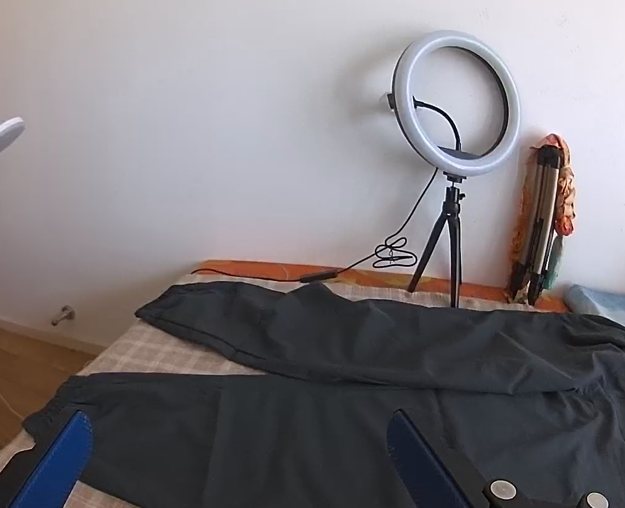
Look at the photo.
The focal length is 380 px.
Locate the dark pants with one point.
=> 371,436
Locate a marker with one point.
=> This photo doesn't show any marker.
